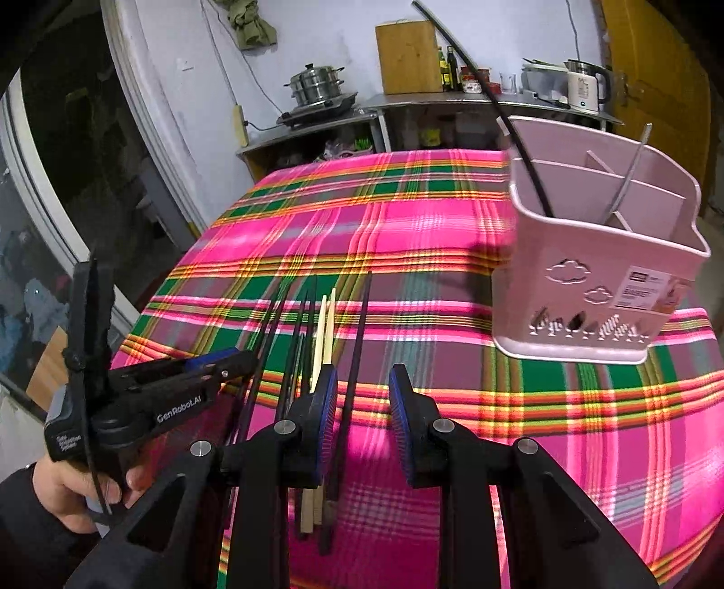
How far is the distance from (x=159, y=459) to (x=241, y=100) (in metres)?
1.611

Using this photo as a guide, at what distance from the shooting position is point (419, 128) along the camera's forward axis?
4.061ft

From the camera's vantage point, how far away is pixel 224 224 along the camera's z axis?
457mm

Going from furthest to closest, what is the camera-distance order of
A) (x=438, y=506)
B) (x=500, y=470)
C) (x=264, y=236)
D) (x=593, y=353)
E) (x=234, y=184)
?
(x=234, y=184) > (x=264, y=236) > (x=593, y=353) > (x=438, y=506) > (x=500, y=470)

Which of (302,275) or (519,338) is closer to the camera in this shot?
(519,338)

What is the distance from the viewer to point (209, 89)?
2.930 ft

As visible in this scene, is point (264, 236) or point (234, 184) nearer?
point (264, 236)

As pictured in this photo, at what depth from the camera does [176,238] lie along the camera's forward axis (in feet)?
5.797

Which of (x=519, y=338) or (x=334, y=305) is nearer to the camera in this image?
(x=519, y=338)

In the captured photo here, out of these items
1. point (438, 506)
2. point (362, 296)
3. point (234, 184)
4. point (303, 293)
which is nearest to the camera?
point (438, 506)

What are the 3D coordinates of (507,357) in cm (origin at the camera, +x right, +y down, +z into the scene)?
(10.5, 3.8, 17.7)

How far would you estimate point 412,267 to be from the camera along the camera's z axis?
0.856 feet

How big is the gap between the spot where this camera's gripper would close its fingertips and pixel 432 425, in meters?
0.054

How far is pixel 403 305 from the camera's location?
0.764ft

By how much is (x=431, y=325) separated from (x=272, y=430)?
0.523 ft

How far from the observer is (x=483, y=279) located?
0.754 feet

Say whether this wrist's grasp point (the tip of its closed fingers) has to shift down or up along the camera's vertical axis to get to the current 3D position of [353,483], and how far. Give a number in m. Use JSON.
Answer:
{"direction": "down", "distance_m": 0.074}

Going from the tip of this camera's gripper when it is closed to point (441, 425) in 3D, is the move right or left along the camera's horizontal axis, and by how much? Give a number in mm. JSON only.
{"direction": "right", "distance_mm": 24}

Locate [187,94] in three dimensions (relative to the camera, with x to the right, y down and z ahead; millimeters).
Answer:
(-789, -952, 802)

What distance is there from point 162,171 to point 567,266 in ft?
5.069

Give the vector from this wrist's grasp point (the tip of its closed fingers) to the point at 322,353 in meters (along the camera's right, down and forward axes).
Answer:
(-0.031, 0.002, 0.088)

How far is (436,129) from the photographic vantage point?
48.07 inches

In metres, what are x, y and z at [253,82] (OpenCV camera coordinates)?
(-0.614, -1.272, 1.129)

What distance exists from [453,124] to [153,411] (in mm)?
1581

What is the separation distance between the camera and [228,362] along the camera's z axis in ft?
0.641

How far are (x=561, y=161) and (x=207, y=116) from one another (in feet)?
4.655

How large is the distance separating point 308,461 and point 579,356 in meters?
0.196
